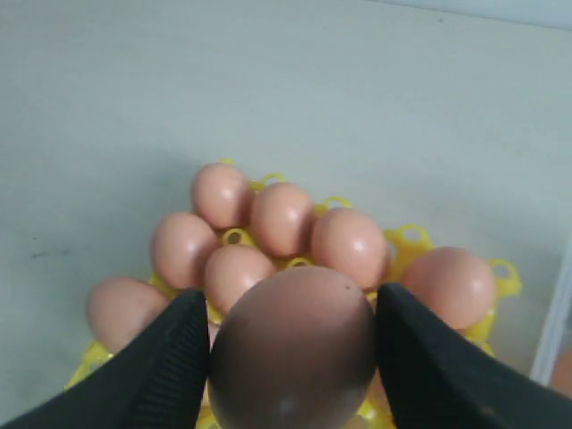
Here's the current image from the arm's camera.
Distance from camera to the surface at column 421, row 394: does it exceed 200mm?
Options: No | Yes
No
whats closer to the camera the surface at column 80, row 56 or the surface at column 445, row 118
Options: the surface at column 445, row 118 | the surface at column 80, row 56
the surface at column 445, row 118
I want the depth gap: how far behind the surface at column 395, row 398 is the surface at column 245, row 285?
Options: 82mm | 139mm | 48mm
139mm
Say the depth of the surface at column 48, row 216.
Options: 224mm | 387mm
387mm
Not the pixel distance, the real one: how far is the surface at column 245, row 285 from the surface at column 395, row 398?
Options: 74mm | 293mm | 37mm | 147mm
147mm
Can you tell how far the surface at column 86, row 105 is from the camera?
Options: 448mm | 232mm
448mm
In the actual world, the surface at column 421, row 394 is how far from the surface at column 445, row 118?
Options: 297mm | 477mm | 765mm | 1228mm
297mm
